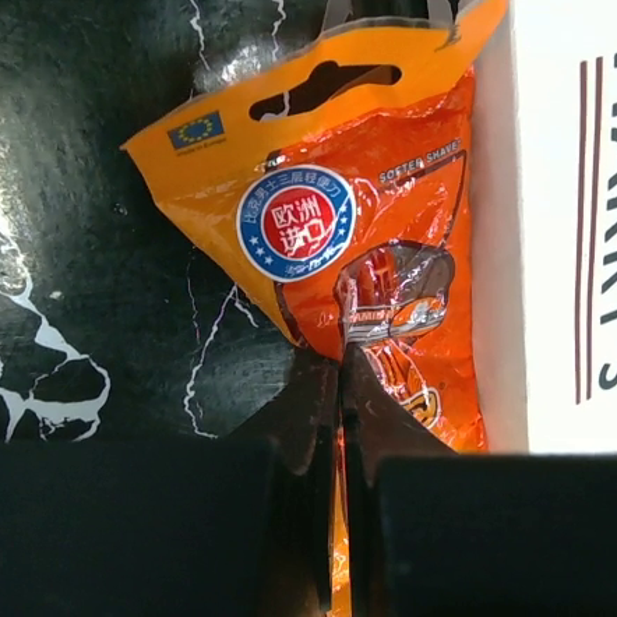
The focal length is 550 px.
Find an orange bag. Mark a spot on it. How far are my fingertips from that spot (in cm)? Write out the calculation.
Where the fingertips would meet: at (343, 358), depth ≈ 14.9 cm
Orange bag: at (316, 176), depth ≈ 11.1 cm
Ahead = object depth - fingertip depth = 11.1 - 14.9 = -3.8 cm
Right of the fingertips ≈ -0.5 cm
Down from the fingertips ≈ -4.2 cm
Straight-line distance = √(ahead² + right² + down²) = √((-3.8)² + (-0.5)² + (-4.2)²) = 5.7 cm
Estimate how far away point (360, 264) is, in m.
0.124
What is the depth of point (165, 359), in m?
0.145
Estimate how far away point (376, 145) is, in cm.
11.3
